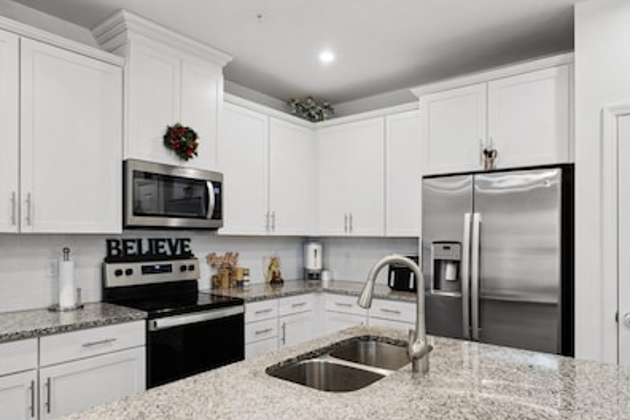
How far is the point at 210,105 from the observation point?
327cm

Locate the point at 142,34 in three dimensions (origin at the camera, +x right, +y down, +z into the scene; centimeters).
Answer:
(-108, -108, 288)

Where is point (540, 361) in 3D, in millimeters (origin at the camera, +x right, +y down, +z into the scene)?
(774, 526, 1516)

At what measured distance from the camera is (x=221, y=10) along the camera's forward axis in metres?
2.78

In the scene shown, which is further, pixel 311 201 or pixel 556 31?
pixel 311 201

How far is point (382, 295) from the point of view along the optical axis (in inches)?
136

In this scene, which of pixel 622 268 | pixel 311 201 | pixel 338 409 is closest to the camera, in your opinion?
pixel 338 409

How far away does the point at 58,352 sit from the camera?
2.10 metres

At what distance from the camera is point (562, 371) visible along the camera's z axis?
1.42m

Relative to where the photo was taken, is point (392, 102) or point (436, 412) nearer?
point (436, 412)

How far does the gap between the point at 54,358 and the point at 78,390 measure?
0.21 metres

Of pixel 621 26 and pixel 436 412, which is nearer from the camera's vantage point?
pixel 436 412

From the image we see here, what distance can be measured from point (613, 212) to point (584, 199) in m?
0.16

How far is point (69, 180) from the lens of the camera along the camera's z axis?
8.25ft

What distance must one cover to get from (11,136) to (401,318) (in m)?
2.68

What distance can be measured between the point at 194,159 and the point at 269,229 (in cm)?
94

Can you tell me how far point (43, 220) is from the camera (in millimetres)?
2398

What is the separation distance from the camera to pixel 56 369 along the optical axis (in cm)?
209

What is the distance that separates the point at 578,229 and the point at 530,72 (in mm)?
1082

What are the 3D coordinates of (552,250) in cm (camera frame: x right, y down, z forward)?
(140, 25, 265)

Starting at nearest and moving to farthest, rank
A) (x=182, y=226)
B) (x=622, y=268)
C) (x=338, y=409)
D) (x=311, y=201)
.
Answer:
(x=338, y=409) < (x=622, y=268) < (x=182, y=226) < (x=311, y=201)

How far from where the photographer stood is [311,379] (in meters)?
1.62

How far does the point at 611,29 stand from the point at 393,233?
6.32 feet
